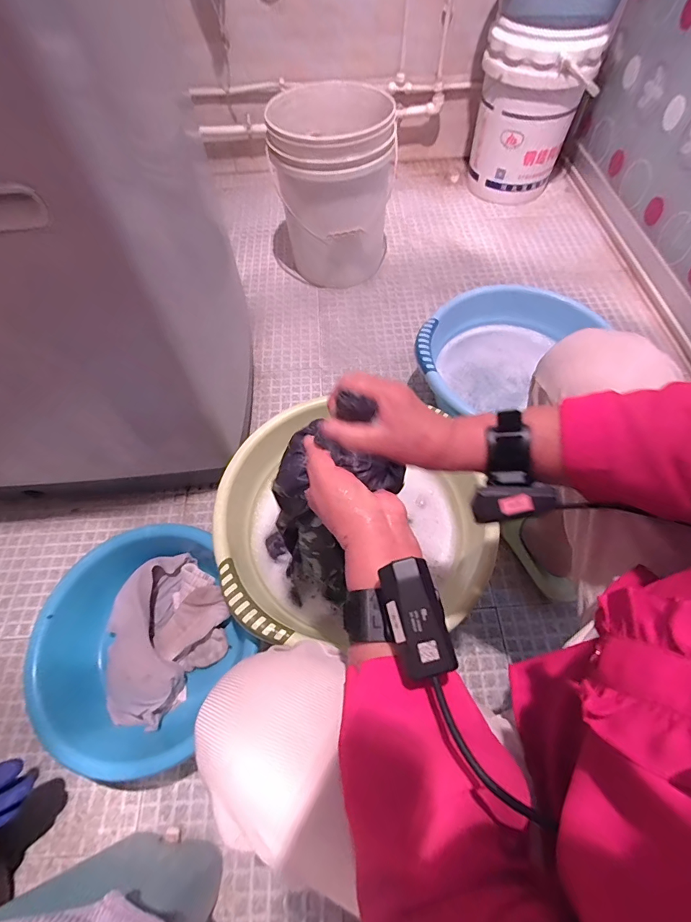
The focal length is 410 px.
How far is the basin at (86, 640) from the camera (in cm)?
65.4
